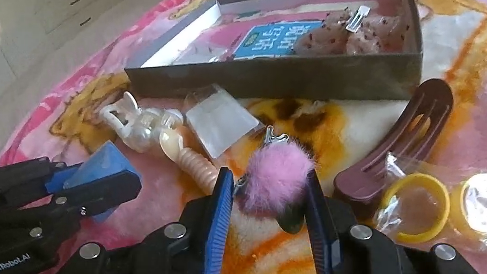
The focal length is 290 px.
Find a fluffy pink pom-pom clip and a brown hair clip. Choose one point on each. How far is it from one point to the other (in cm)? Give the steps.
Fluffy pink pom-pom clip: pixel (277, 182), depth ≈ 10.8 cm
Brown hair clip: pixel (400, 145), depth ≈ 16.1 cm
Gap across the image ≈ 7.8 cm
Depth gap = 16.1 − 10.8 = 5.3 cm
Total distance = √(gap across the image² + depth gap²) = √(7.8² + 5.3²) = 9.4 cm
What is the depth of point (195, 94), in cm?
25.2
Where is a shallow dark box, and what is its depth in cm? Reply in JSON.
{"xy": [270, 82], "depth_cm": 22.9}
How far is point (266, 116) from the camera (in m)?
0.222
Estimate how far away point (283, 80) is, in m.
0.223
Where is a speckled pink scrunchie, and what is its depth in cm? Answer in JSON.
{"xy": [363, 33], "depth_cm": 24.3}
